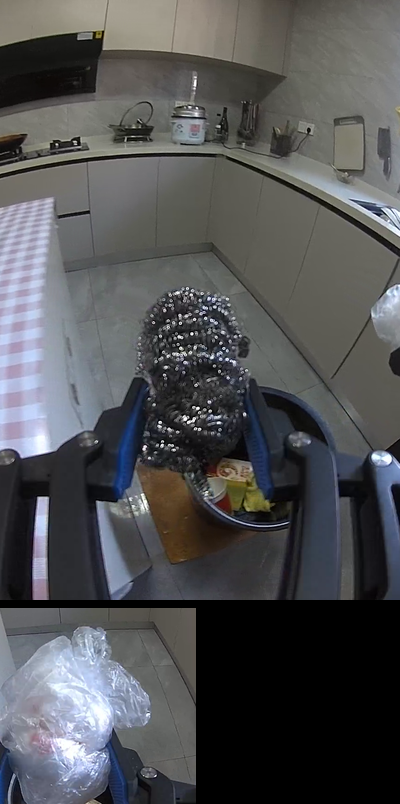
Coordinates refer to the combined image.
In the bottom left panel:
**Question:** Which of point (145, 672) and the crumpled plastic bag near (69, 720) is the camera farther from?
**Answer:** That's point (145, 672).

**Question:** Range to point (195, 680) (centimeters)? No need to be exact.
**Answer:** The depth is 128 cm.

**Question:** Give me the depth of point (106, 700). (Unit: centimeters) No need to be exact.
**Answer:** The depth is 10 cm.

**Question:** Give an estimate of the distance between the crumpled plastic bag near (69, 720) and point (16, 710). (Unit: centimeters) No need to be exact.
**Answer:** About 3 cm, straight-line.

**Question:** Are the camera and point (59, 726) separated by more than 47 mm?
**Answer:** Yep

